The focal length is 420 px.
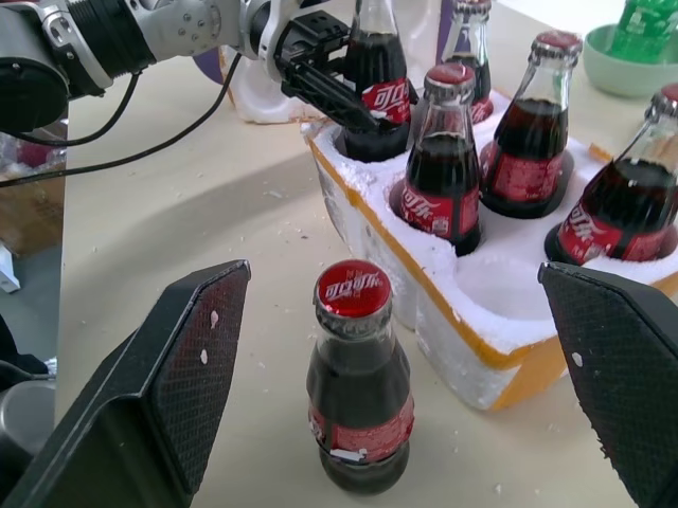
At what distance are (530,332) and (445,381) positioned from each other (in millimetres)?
95

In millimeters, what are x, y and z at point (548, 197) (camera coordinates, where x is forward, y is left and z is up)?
(298, -154, 40)

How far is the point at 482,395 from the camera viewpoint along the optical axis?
0.26 m

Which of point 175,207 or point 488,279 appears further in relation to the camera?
point 175,207

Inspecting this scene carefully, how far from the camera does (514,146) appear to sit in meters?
0.28

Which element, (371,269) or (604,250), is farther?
(604,250)

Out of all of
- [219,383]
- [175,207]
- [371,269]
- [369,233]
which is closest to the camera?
[219,383]

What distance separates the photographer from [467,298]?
0.752ft

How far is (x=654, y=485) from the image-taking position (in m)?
0.06

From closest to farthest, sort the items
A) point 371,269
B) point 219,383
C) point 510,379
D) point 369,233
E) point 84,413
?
1. point 84,413
2. point 219,383
3. point 371,269
4. point 510,379
5. point 369,233

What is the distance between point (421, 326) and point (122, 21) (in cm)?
29.9

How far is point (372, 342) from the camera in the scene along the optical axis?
166 mm

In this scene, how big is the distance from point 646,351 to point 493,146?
0.833ft

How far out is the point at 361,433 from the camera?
194mm

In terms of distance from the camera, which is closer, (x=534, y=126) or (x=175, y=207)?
(x=534, y=126)

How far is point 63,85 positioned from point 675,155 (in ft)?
1.23

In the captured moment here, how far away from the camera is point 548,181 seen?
29.0 cm

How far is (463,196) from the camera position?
26.8cm

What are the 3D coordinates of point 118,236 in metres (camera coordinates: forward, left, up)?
(0.432, 0.226, 0.017)

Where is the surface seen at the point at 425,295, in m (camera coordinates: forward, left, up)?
(0.252, -0.055, -0.026)

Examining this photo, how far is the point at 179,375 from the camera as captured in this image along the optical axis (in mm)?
64

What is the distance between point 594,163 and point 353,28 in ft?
0.64
